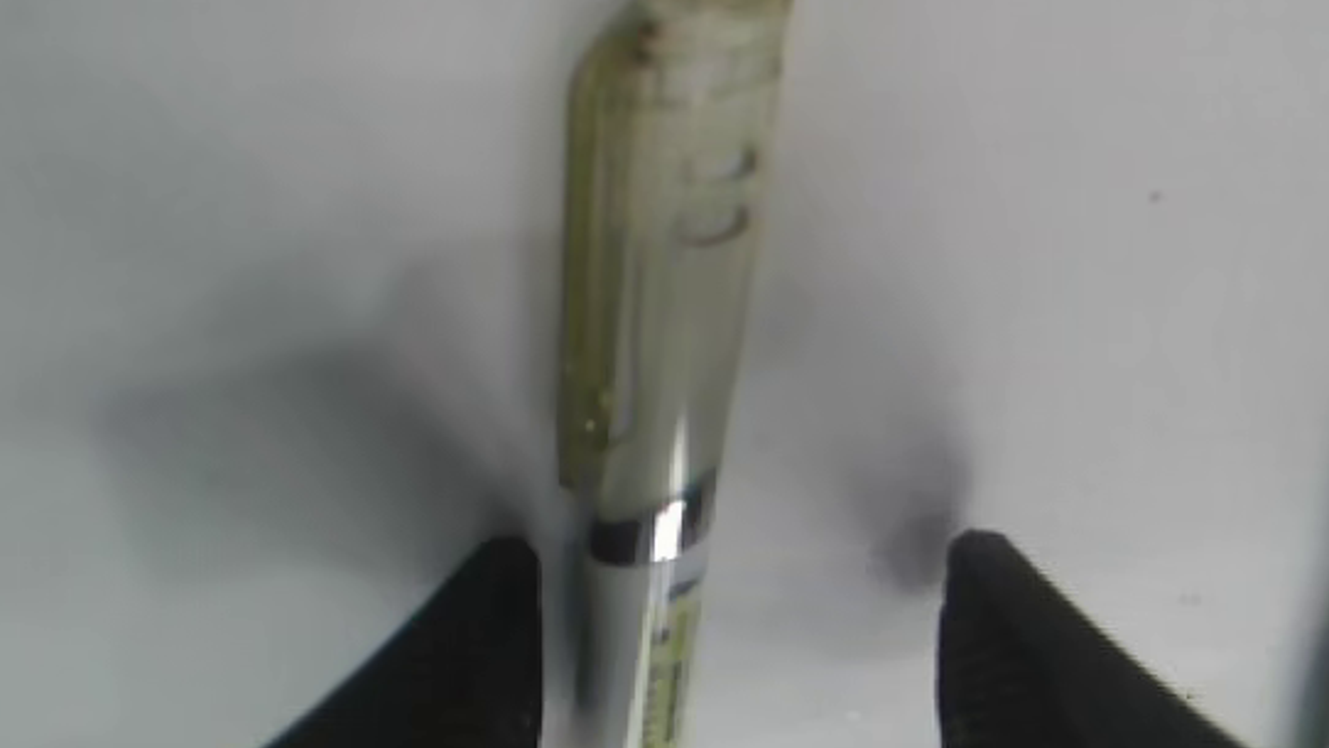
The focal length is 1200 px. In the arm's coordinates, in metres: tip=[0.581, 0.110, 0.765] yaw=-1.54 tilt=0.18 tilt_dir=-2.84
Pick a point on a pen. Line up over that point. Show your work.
Pen: at (675, 87)
Spot straight below the gripper: (737, 596)
Error right in the image ≈ -0.005 m
Error up in the image ≈ 0.058 m
Image right, in the arm's axes = (cos(yaw), sin(yaw)) = (cos(-1.54), sin(-1.54)) = (0.031, -1.000)
Image up, in the arm's axes = (-sin(yaw), cos(yaw)) = (1.000, 0.031)
Move = error right × image right + error up × image up = -0.005 × (0.031, -1.000) + 0.058 × (1.000, 0.031) = (0.058, 0.007) m
Goal = tip + move = (0.581, 0.110) + (0.058, 0.007) = (0.639, 0.117) m
Distance to move = √(0.058² + 0.007²) = 0.058 m
Lined up to begin with (within 0.02 m)? 0.058 ≥ 0.02, so no
